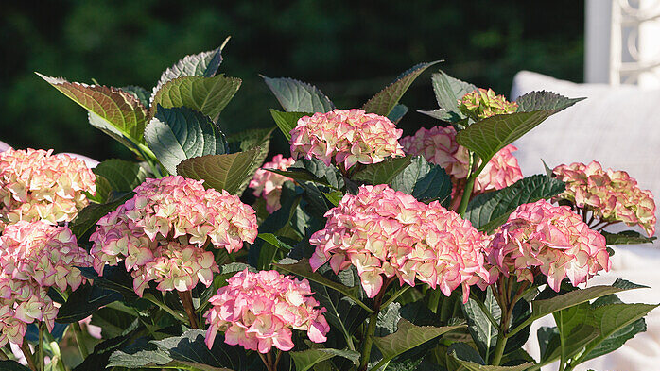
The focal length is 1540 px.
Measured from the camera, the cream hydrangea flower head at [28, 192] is 1.43 m away.
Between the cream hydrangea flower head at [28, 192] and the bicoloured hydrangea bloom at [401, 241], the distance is 0.38 m.
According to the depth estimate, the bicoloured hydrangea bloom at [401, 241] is 1.24 m from the camera.
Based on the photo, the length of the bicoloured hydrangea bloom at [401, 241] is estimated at 0.14 m.
